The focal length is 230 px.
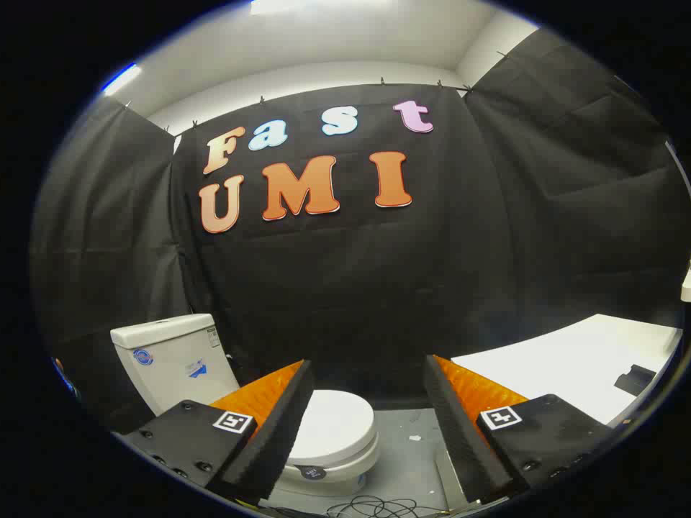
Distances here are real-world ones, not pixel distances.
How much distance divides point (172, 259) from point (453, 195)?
5.683 ft

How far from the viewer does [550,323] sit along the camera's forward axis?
87.7 cm

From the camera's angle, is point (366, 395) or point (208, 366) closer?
point (208, 366)

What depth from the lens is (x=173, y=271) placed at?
3.817 feet

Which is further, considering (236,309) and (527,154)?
(236,309)

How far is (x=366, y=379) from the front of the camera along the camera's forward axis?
1.206 meters

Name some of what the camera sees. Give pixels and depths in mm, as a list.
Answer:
- black cloth wall [363, 288]: 1161 mm

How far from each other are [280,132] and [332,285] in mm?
1130

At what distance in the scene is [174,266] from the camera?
1.182 meters

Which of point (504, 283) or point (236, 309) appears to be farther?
point (236, 309)

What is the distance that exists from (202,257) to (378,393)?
148.6 centimetres

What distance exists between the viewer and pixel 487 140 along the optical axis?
100.4 centimetres

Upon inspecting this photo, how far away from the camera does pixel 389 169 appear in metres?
1.126

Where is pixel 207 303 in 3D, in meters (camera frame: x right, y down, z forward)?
(-0.919, 0.323, 1.305)

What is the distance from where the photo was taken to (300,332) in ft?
4.020

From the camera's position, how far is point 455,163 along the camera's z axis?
1.071m

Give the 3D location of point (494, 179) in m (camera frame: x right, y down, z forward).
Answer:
(0.811, -0.518, 1.015)

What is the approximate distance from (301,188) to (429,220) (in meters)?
0.699
